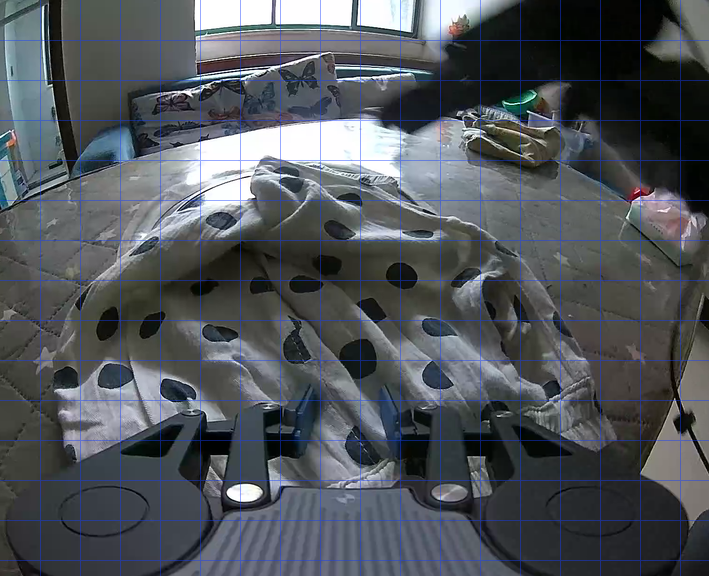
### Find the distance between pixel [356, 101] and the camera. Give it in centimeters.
roughly 190.7 cm

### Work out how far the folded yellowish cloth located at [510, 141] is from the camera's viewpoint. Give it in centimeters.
roughly 56.9 cm

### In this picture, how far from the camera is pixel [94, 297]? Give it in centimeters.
roughly 17.9 cm

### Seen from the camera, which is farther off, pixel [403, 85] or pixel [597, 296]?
pixel [403, 85]

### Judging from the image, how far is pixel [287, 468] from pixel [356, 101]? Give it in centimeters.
roughly 214.5 cm

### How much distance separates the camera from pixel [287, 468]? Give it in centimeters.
roughly 13.2 cm

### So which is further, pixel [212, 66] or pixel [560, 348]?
pixel [212, 66]

